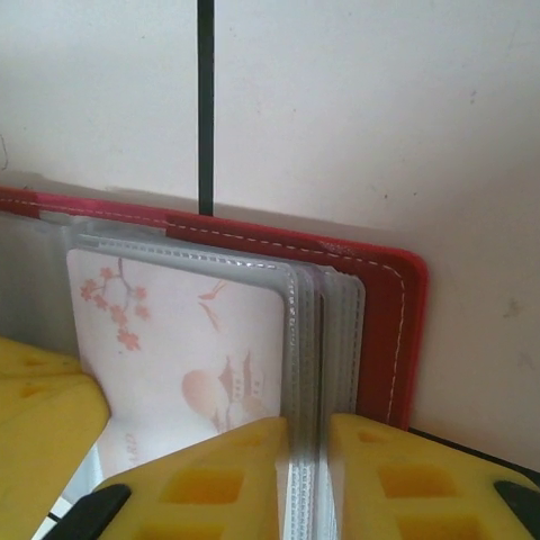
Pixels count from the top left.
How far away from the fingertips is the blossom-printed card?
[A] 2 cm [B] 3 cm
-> B
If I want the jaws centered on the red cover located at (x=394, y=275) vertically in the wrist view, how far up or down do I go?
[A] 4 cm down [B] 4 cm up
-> B
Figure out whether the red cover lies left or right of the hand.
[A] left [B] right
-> B
